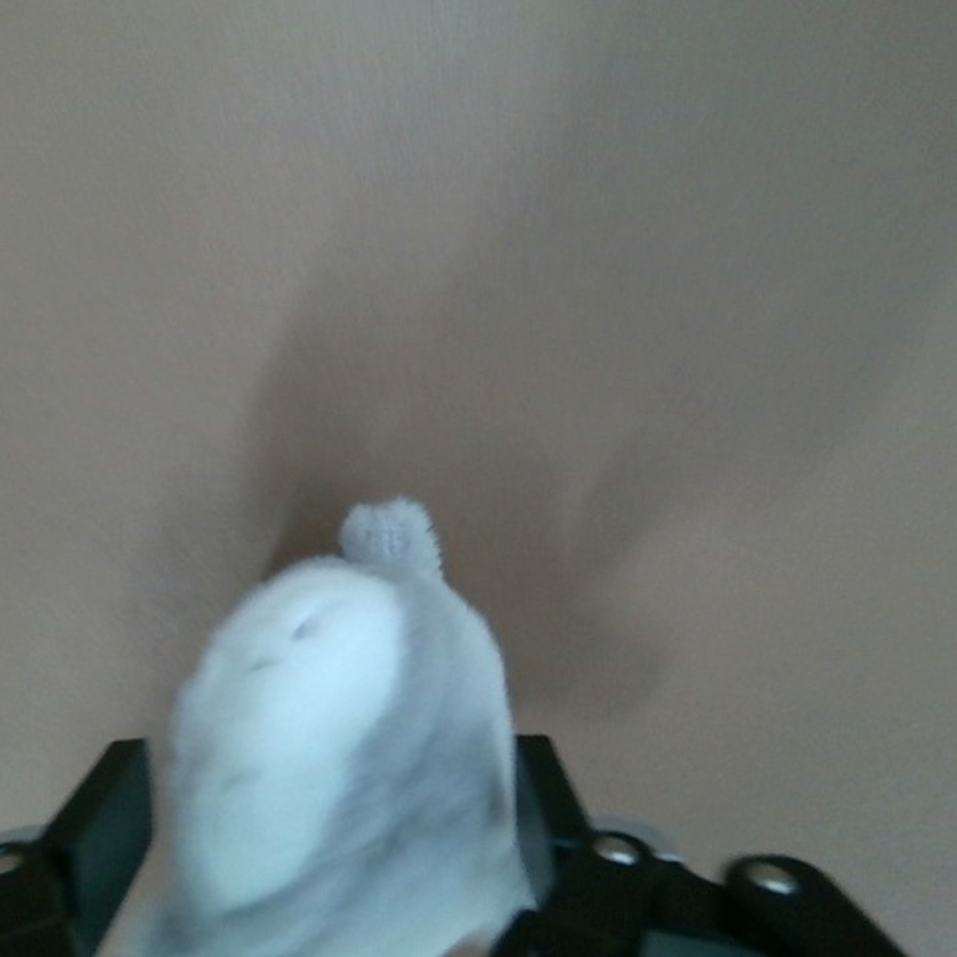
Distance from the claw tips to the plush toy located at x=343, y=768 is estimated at 3 centimeters.
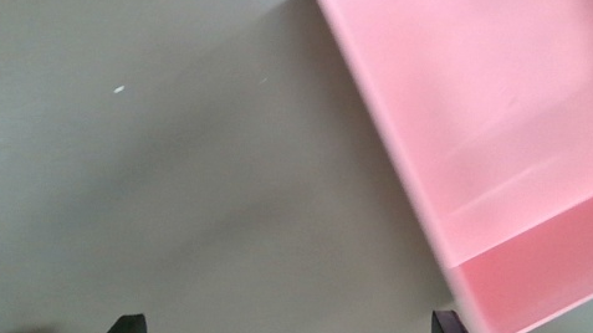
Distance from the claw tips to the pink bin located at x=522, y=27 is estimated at 35 centimeters.
